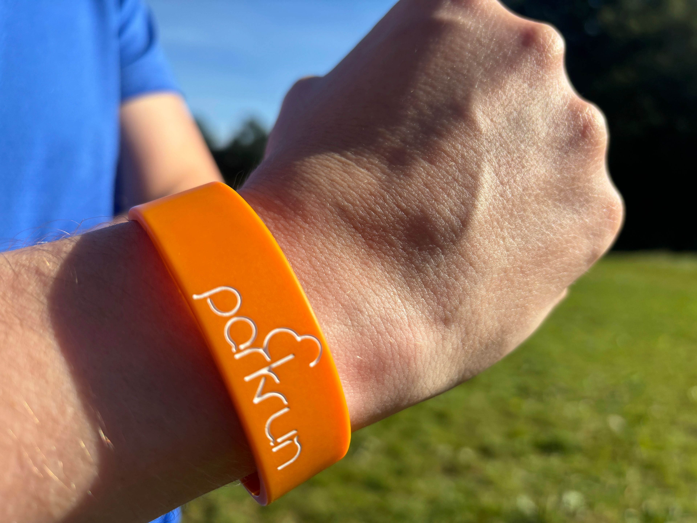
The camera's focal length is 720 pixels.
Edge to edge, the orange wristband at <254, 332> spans 0.9 inches.
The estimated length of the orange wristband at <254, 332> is 2.5 inches.
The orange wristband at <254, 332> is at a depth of 5.8 inches.
